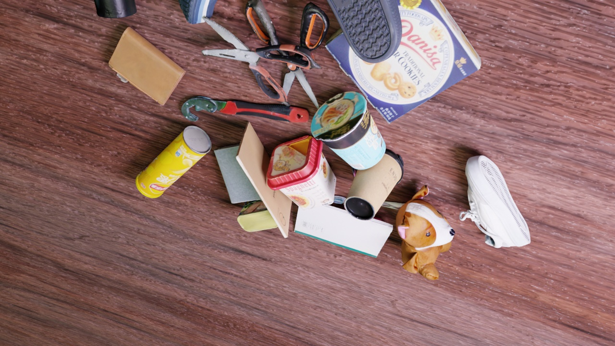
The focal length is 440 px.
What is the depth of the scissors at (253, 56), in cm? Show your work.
Edges: (203, 18), (318, 106)
Real size across the line of sight ≈ 25.3 cm
Size in pixels = √((318 − 203)² + (106 − 18)²) = 145 px
Depth = focal length × real size / size in pixels = 440 × 25.3 / 145 = 76.8 cm
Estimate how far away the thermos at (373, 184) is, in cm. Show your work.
Edges: (394, 152), (350, 213)
Real size across the line of sight ≈ 14.6 cm
Size in pixels = √((394 − 350)² + (213 − 152)²) = 75 px
Depth = focal length × real size / size in pixels = 440 × 14.6 / 75 = 85.7 cm
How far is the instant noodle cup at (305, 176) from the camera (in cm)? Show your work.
Edges: (304, 135), (303, 208)
Real size across the line of sight ≈ 14.8 cm
Size in pixels = √((304 − 303)² + (208 − 135)²) = 73 px
Depth = focal length × real size / size in pixels = 440 × 14.8 / 73 = 89.2 cm
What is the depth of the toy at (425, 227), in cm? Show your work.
Edges: (426, 185), (426, 278)
Real size across the line of sight ≈ 19.1 cm
Size in pixels = 278 − 185 = 93 px
Depth = focal length × real size / size in pixels = 440 × 19.1 / 93 = 90.4 cm
